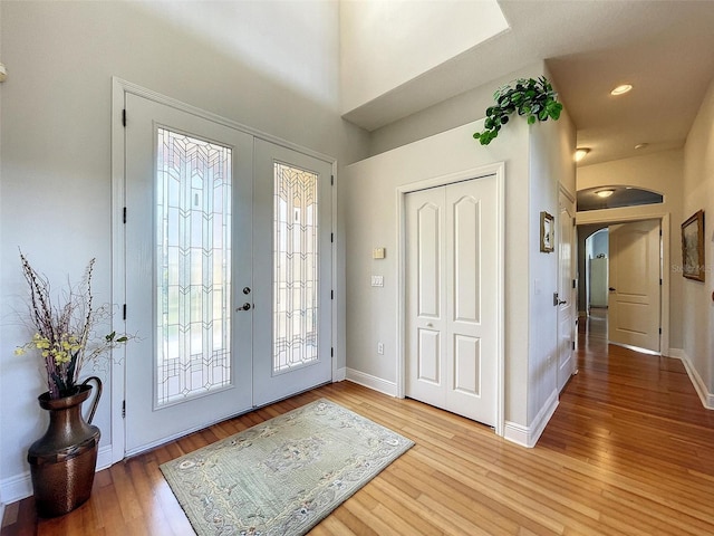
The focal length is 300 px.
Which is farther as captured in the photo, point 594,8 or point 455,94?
point 455,94

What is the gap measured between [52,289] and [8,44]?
1410mm

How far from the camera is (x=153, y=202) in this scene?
2188mm

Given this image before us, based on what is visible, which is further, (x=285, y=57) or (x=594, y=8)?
(x=285, y=57)

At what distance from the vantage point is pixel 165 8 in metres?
2.29

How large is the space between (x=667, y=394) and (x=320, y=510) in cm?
374

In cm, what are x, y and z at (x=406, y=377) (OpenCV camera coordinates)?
(50, 111, 305)

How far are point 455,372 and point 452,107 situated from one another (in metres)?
2.69

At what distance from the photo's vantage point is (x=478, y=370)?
2.54 meters

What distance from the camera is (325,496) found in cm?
174

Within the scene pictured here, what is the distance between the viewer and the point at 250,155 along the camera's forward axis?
8.96 feet

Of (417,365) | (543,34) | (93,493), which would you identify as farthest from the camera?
(417,365)

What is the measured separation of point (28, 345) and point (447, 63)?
3660mm

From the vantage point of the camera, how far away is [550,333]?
2764 mm

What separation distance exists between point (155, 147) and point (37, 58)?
70 centimetres

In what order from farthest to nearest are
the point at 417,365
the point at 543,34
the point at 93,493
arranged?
the point at 417,365
the point at 543,34
the point at 93,493

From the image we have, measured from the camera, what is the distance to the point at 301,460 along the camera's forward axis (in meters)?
2.07

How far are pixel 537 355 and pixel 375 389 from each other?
1.62m

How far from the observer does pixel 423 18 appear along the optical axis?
9.21 ft

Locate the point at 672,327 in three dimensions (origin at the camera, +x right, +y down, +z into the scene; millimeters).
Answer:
(4693, 889, 4496)

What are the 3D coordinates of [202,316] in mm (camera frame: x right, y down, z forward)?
(-1248, 392, 2439)

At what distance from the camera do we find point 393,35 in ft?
10.1
